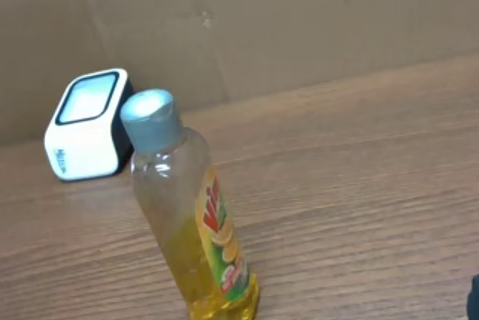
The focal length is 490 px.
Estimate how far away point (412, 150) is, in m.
0.441
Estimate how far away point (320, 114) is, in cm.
55.4
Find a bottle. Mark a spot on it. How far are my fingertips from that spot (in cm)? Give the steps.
Where the fingertips would meet: at (237, 290), depth ~ 9.5 cm
Bottle: at (181, 201), depth ~ 27.6 cm
Forward = object depth - fingertip depth = 27.6 - 9.5 = 18.1 cm
Right of the fingertips ~ -3.3 cm
Down from the fingertips ~ 1.6 cm
Straight-line distance = sqrt(forward**2 + right**2 + down**2) = sqrt(18.1**2 + (-3.3)**2 + 1.6**2) = 18.5 cm
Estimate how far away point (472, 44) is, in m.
0.578
